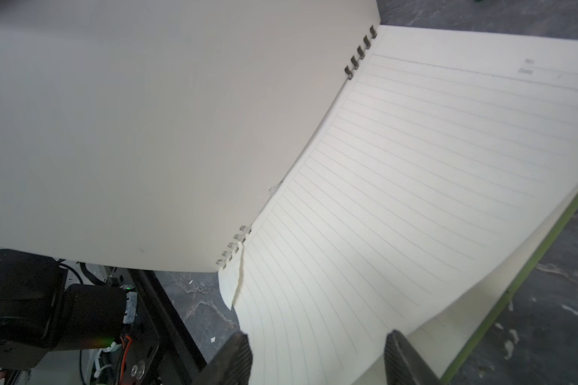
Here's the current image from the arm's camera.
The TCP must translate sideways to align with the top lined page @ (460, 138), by 9 cm to the right.
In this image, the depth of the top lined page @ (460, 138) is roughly 16 cm.
